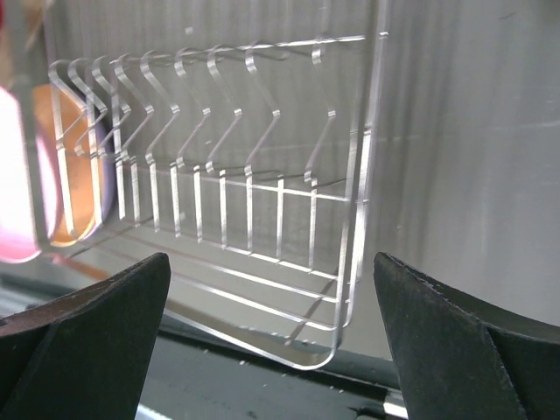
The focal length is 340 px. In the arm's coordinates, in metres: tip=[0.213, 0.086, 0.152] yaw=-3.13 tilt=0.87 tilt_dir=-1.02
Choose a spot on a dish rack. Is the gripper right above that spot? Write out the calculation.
Dish rack: at (240, 137)
Where the gripper would land: (365, 214)
Offset right in the image ≈ -0.121 m
Offset up in the image ≈ 0.061 m
Image right, in the arm's axes = (cos(yaw), sin(yaw)) = (cos(-3.13), sin(-3.13)) = (-1.000, -0.012)
Image up, in the arm's axes = (-sin(yaw), cos(yaw)) = (0.012, -1.000)
Move = offset right · image right + offset up · image up = -0.121 · (-1.000, -0.012) + 0.061 · (0.012, -1.000) = (0.122, -0.060) m
Target = tip + move = (0.213, 0.086) + (0.122, -0.060) = (0.335, 0.026) m
Distance to move = √(0.122² + (-0.060)²) = 0.136 m
Lined up (within 0.02 m)? 0.136 ≥ 0.02, so no
